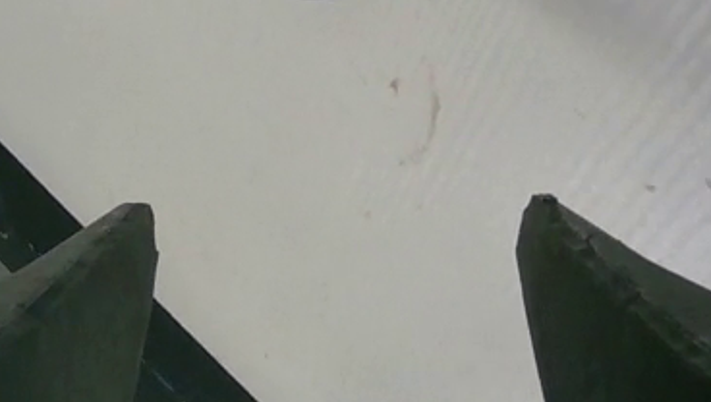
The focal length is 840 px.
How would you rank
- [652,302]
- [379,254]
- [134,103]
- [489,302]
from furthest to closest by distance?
[134,103]
[379,254]
[489,302]
[652,302]

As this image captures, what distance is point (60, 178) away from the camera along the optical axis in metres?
0.469

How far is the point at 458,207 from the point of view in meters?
0.281

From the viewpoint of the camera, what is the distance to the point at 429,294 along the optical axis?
0.313 m

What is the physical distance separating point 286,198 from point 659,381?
261 mm

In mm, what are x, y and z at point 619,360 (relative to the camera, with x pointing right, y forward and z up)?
(31, 100, -18)

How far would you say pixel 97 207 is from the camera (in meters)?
0.458

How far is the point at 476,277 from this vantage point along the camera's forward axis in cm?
29.2

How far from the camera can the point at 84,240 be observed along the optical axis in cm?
12.2

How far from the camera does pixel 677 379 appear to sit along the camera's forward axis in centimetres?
8.3

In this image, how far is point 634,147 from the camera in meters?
0.227

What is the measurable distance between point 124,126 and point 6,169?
0.529 feet

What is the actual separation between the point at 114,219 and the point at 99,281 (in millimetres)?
18

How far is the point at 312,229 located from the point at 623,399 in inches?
9.70

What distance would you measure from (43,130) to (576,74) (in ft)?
1.067

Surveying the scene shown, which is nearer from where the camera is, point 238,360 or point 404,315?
point 404,315

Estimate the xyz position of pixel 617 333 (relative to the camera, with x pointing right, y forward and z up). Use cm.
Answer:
(3.0, 9.9, -1.5)

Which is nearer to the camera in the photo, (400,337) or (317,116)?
(317,116)

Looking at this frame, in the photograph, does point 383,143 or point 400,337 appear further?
point 400,337

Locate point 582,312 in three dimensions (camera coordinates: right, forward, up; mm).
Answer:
(30, 113, -14)

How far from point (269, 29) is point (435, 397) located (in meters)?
0.159

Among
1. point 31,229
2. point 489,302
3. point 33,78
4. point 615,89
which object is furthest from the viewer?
point 31,229

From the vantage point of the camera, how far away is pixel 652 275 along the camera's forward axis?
0.106 meters
